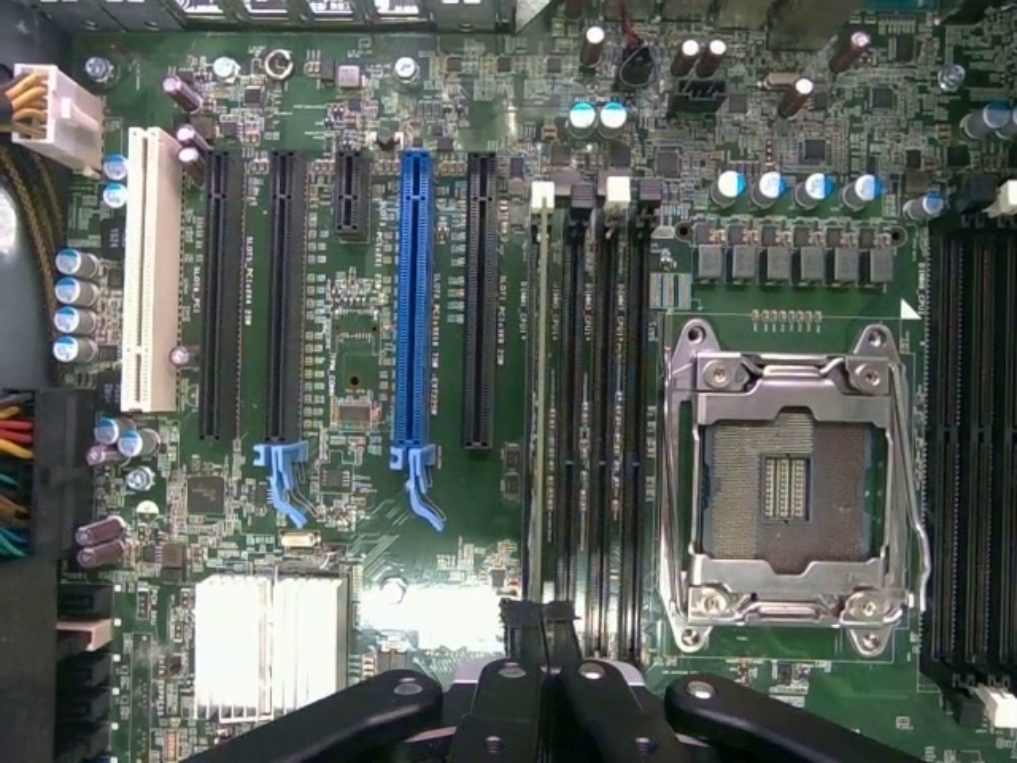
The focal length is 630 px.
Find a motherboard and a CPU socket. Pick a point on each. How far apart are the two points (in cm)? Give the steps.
Motherboard: at (542, 313), depth ≈ 18.3 cm
CPU socket: at (792, 515), depth ≈ 19.1 cm
Gap in the image plane ≈ 9.8 cm
Depth gap = 19.1 − 18.3 = 0.8 cm
Distance = √(gap in the image plane² + depth gap²) = √(9.8² + 0.8²) = 9.8 cm
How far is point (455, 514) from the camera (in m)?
0.20
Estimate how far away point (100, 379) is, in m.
0.20
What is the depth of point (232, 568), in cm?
19.8
